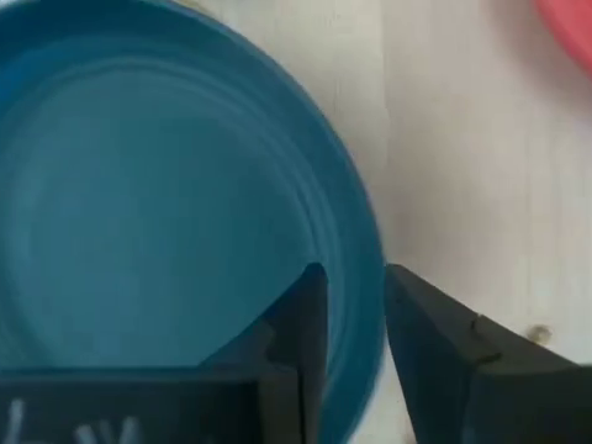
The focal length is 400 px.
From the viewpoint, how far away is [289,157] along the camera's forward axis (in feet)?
0.47

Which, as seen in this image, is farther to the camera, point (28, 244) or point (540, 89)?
point (28, 244)

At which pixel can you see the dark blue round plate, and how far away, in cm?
(107, 211), 15.6 cm

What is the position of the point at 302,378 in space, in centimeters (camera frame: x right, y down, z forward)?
(0.1, 2.7, 6.9)

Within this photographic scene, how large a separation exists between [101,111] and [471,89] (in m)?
0.14

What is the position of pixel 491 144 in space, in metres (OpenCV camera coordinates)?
(0.070, -0.028, 0.140)

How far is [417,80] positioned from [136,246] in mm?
121

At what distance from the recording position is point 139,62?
0.473 ft

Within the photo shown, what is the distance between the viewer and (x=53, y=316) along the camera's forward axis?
6.56 inches

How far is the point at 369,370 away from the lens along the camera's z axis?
14.7 centimetres

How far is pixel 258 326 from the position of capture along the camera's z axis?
0.234 feet

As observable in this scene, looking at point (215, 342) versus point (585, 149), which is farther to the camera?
point (215, 342)

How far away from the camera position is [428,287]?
88 mm

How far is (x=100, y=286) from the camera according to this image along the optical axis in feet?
0.53

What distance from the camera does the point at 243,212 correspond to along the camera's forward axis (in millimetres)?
148

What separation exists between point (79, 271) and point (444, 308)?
14.3 cm

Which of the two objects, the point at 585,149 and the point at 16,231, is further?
the point at 16,231
